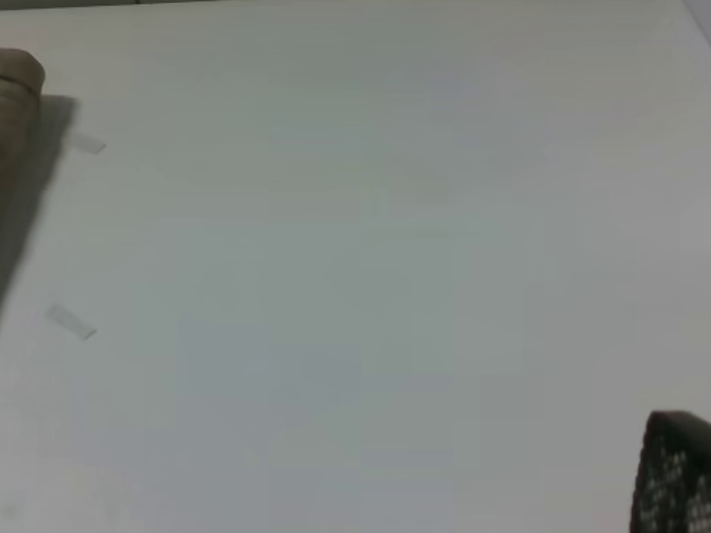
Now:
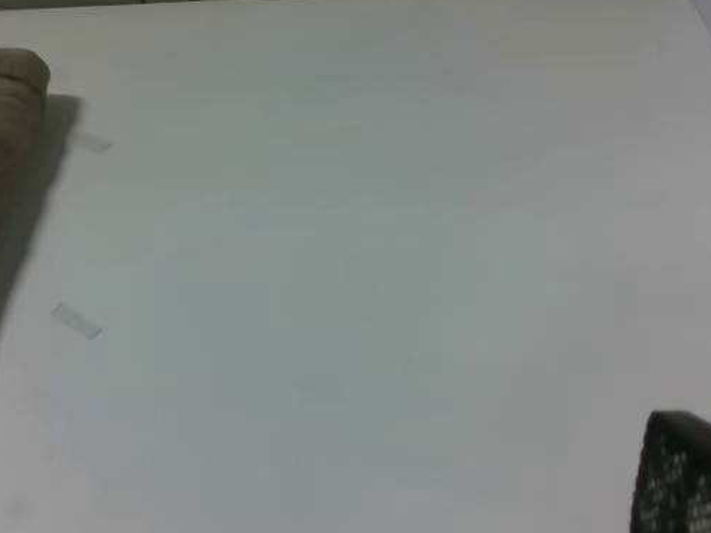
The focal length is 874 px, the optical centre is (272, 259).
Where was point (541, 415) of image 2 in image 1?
[537, 415]
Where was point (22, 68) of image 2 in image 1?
[16, 69]
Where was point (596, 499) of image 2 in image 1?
[592, 498]
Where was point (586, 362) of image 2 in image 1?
[581, 362]
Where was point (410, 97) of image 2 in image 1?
[406, 98]
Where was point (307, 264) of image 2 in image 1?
[302, 264]
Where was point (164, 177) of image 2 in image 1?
[160, 178]
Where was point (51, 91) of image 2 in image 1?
[45, 92]
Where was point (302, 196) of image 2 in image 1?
[298, 197]
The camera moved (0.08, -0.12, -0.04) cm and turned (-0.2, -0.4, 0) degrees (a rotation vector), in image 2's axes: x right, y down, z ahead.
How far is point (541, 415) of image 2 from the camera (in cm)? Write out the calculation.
In image 1: (537, 415)
Lens distortion: small
Without the rotation = (537, 415) rotated by (0.2, 0.4, 0) degrees = (544, 412)
Parallax in x = 544 - 541 = 3 px, too small to triangulate
Estimated depth: about 42.6 cm
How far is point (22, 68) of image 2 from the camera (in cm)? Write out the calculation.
In image 1: (16, 69)
Lens distortion: small
Without the rotation = (16, 69) rotated by (0.2, 0.4, 0) degrees = (22, 66)
Parallax in y = 66 - 68 = -2 px, too small to triangulate
Estimated depth: about 56.3 cm
